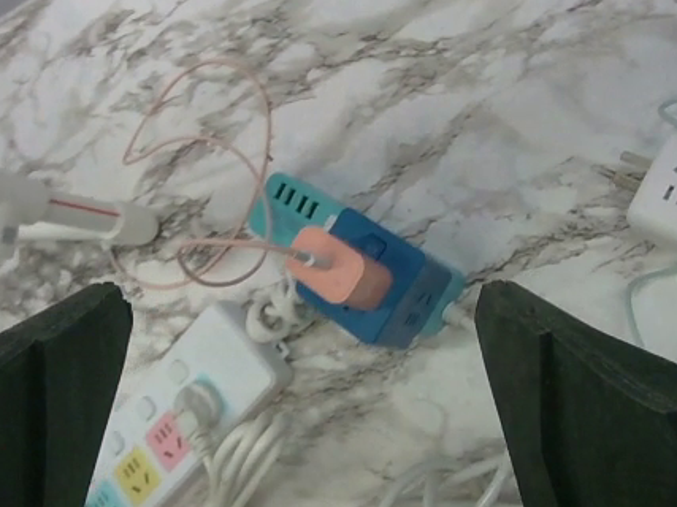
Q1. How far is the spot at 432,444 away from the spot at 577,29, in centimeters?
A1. 28.5

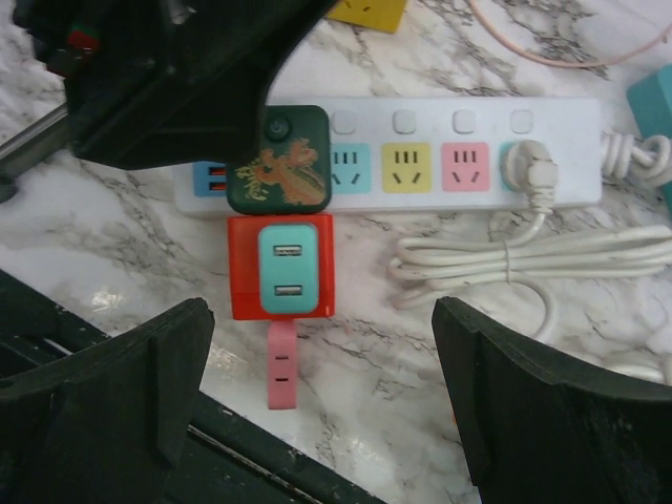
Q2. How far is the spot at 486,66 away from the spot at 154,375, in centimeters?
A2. 33.3

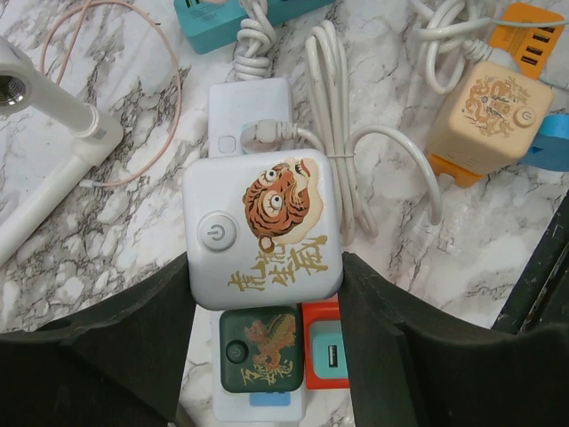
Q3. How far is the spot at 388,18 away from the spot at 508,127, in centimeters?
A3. 18.6

